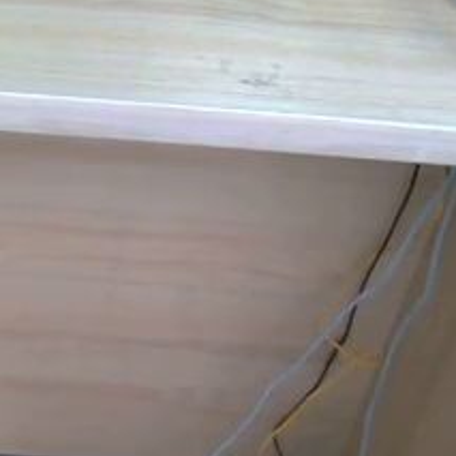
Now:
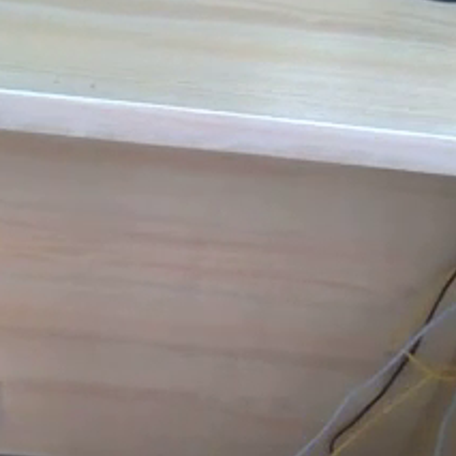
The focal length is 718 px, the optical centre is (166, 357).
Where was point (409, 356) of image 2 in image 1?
[337, 344]
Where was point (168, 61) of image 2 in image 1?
out of view
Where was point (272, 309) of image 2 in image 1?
[199, 299]
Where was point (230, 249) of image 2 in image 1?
[149, 240]
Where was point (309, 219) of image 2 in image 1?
[224, 208]
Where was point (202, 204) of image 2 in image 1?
[116, 195]
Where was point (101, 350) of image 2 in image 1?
[35, 344]
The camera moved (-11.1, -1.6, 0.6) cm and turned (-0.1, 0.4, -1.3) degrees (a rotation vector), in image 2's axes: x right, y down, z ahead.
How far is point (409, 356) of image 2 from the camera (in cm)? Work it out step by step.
Same point in image 1: (337, 344)
Lens distortion: small
With the camera's turn undone = (337, 344) rotated by (0.1, -0.4, 1.3) degrees = (332, 347)
Shift in x = 332 - 409 = -77 px
Pixels from centre = 332 - 166 = 166 px
Depth = (focal length * move right - pixels from centre * move ahead) / shift = (718 * (-11.1) - 166 * 0.6) / (-77) = (-7969.8 - 99.6) / (-77) = -8069.4 / (-77) = 104.8 cm
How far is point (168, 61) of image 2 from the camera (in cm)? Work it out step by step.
Same point in image 1: out of view, so can't triangulate
Depth by eye ~ 30.3 cm
